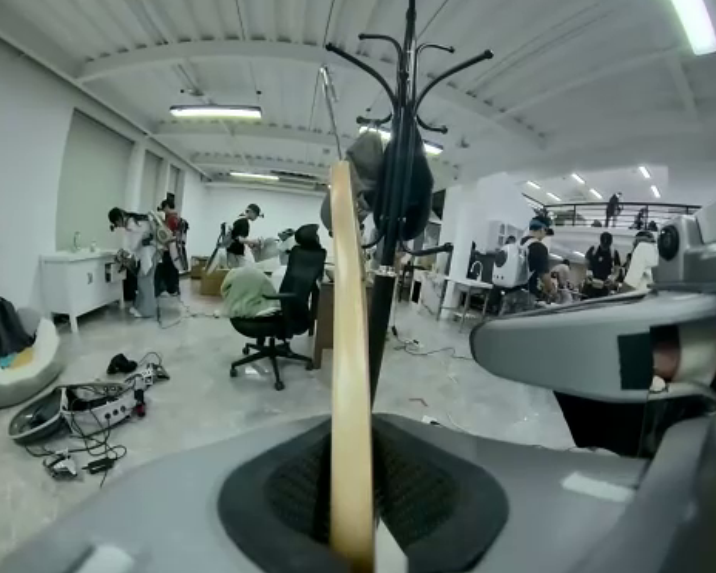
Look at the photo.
(1) The surface at (347, 230) and the surface at (213, 298): distance (feet)? Number only.
Solution: 13.8
(2) What's the camera's distance to the surface at (471, 175) (feet)? Number only.
Solution: 13.9
(3) The surface at (253, 96) or the surface at (347, 230): which one is nearer the camera?
Solution: surface at (347, 230)
(4) What's the distance to the surface at (202, 113) from the camera position (feet)? Number only.
Solution: 7.5
(5) The surface at (298, 147) is how far from the camera (feet)? Number only.
Solution: 13.6
(6) Please report the distance between the lens and the surface at (221, 135). Use feet. Number only.
Solution: 10.9
(7) What's the straight distance from the surface at (202, 113) over to the surface at (221, 135) (feet)? Number only.
Solution: 3.9
